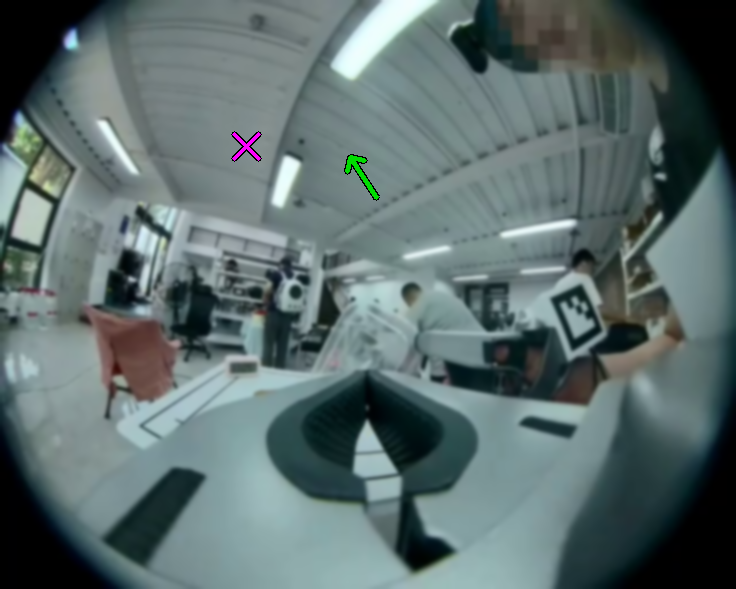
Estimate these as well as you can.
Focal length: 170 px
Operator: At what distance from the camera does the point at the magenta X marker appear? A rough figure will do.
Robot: About 1.5 m
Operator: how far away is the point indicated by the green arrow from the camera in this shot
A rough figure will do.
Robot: About 1.8 m
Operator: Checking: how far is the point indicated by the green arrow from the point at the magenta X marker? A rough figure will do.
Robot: About 1.3 m
